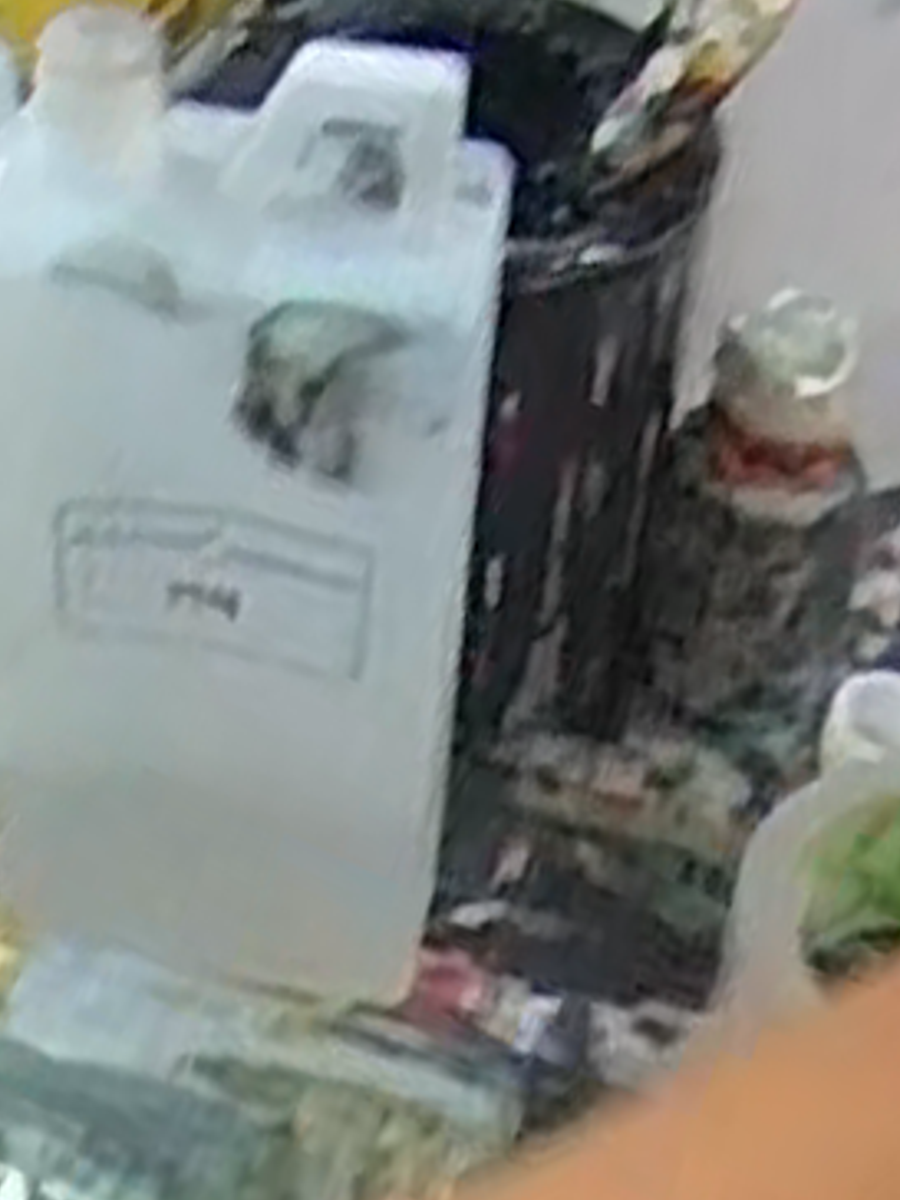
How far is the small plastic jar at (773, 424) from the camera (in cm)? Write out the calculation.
Edge pixels: (791, 292), (799, 529)
True size ≈ 5.3 cm
Size in the image = √((799 - 791)² + (529 - 292)²) = 237 px
Focal length ≈ 2540 px
Depth = focal length · true size / size in the image = 2540 · 5.3 / 237 = 56.8 cm
